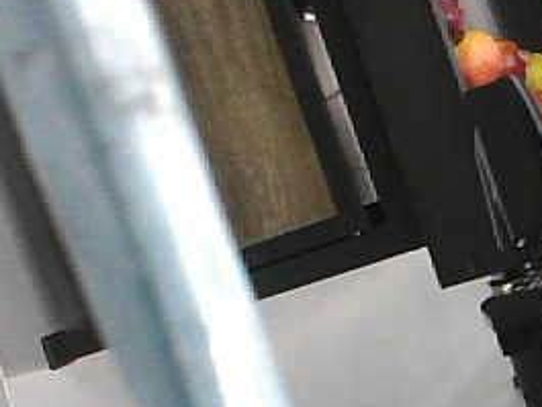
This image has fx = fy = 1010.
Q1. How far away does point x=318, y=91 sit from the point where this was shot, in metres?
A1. Maybe 1.25 meters.

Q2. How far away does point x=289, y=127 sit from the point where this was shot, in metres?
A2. Maybe 1.28 meters.

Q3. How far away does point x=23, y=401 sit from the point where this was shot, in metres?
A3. Maybe 1.36 meters.

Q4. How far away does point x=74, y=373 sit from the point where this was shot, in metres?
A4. Maybe 1.46 meters.

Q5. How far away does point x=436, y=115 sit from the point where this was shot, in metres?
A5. Maybe 1.17 meters.

